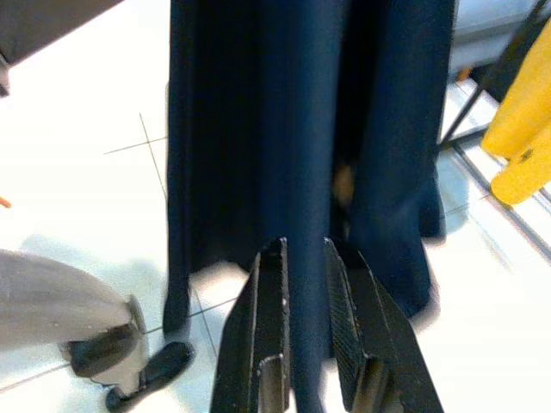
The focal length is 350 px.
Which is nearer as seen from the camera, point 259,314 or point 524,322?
point 259,314

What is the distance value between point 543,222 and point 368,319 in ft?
3.578

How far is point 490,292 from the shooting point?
80.7cm

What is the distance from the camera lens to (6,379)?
702 millimetres

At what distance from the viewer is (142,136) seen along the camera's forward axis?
1034 mm

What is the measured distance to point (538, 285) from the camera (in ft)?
2.694

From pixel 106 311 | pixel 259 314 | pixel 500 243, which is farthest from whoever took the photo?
pixel 500 243

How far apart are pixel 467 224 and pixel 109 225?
92.6 centimetres

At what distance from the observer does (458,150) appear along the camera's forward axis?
1.033 m

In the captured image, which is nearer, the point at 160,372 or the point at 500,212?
the point at 160,372

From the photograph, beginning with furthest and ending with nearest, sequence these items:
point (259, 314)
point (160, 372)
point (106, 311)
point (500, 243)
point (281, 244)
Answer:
point (500, 243) > point (160, 372) > point (106, 311) > point (281, 244) > point (259, 314)

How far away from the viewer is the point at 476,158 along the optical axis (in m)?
1.023

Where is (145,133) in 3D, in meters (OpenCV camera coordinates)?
(-0.393, -0.205, 1.040)

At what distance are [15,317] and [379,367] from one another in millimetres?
338

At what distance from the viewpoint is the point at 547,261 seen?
0.854m

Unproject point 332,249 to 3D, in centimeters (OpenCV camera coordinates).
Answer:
(1.5, 1.3, 9.3)

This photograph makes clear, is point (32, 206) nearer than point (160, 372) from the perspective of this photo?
No

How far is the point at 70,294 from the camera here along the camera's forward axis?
0.343 meters

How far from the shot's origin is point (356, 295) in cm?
7.8

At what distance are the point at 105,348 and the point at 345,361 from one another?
0.423 meters

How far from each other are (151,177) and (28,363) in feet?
1.638

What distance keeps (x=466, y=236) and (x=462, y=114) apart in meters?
0.307

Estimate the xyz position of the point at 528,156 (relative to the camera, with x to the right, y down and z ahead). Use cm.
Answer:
(45.3, -8.2, 61.7)
